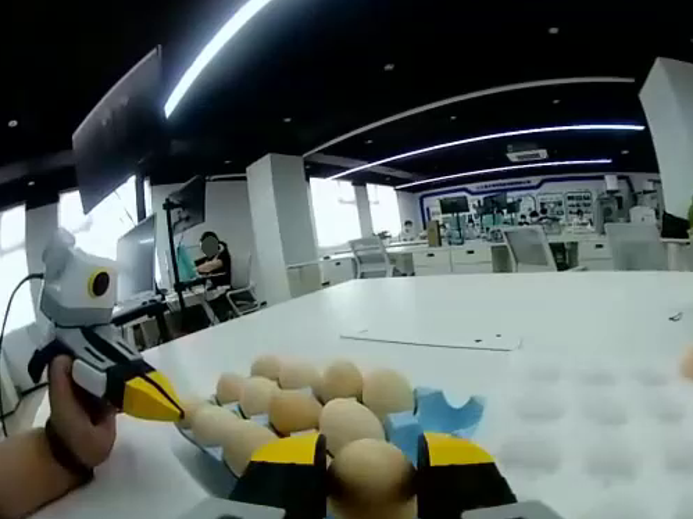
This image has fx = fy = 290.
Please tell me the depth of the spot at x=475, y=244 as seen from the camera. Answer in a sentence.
Its depth is about 2.43 m.

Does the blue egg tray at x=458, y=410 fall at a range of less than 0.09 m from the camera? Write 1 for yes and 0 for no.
0

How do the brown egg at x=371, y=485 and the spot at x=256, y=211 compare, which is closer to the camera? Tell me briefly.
The brown egg at x=371, y=485, it seems.

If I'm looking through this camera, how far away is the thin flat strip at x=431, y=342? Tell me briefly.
Estimated at 0.39 m.

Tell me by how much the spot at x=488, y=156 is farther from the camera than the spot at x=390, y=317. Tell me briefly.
About 4.76 m.

